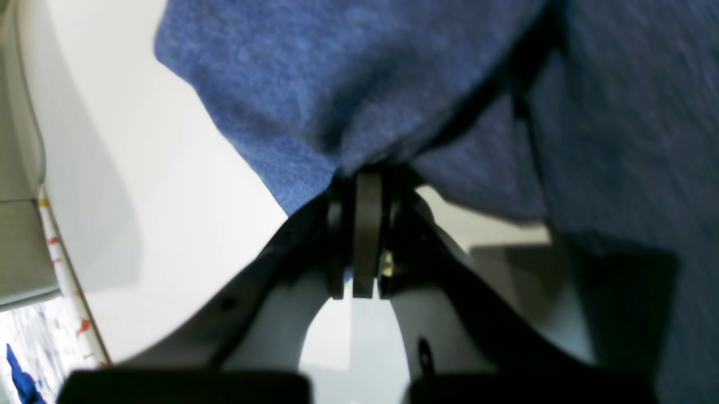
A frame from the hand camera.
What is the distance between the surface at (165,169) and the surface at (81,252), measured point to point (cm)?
19
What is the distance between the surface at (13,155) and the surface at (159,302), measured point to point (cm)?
28
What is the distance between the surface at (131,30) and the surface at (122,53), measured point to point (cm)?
2
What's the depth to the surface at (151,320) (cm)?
22
